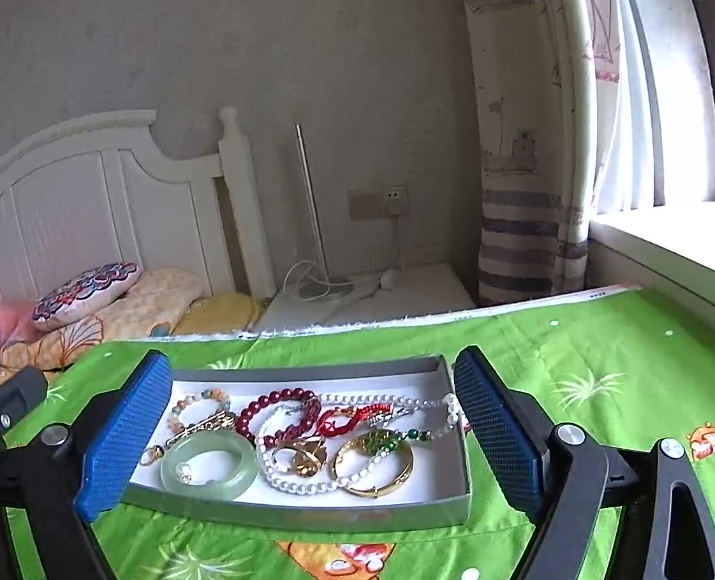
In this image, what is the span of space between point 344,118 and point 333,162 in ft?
0.428

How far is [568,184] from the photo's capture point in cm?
54.9

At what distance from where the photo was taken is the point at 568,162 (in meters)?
0.535

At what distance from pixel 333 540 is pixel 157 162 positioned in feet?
3.813

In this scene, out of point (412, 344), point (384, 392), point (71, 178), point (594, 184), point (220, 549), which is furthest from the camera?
point (71, 178)

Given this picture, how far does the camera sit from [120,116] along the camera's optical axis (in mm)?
977

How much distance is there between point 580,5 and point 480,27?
0.380 m

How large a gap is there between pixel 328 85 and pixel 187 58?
0.459 m

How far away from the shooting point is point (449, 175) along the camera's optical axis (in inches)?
42.32

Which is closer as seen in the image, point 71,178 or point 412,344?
point 412,344

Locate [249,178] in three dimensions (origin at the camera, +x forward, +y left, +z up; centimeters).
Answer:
(105.3, 30.5, 31.6)

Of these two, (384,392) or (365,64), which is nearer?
(384,392)

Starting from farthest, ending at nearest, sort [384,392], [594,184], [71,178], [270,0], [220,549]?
[71,178], [270,0], [594,184], [384,392], [220,549]

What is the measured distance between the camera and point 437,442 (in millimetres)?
283

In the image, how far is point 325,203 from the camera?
1113 millimetres

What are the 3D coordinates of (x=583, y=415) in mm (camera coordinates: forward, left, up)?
(273, -187, -106)

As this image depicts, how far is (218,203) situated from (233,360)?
78.3cm

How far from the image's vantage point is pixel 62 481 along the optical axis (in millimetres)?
52

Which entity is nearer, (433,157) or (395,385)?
(395,385)

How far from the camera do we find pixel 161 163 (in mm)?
1049

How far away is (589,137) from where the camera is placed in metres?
0.479

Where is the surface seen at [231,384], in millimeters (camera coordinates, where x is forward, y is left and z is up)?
(382, 127, -100)

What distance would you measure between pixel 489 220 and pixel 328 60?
0.628 m
